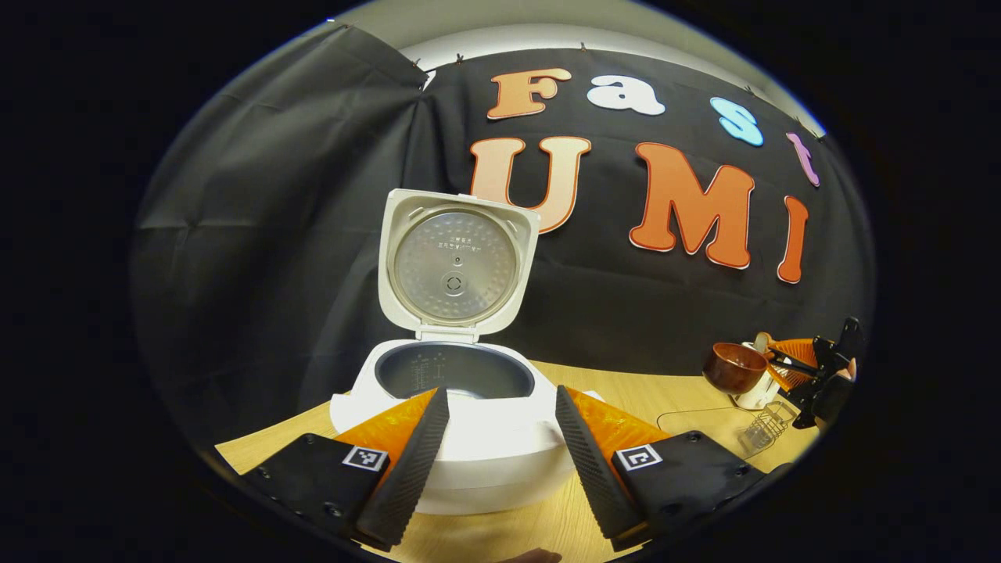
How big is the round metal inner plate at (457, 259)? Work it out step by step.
Actual size ~ 19.3 cm
Edges: (395, 278), (516, 253)
Apparent size = sqrt((516 - 395)**2 + (278 - 253)**2) = 124 px
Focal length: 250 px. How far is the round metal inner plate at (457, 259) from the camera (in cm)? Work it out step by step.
Distance from the camera = focal length * actual size / apparent size = 250 * 19.3 / 124 = 38.9 cm
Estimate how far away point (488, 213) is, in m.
0.357
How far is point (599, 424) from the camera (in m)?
0.095
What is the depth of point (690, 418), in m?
0.372
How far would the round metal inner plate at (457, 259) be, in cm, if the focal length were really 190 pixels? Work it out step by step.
Distance from the camera = focal length * actual size / apparent size = 190 * 19.3 / 124 = 29.6 cm
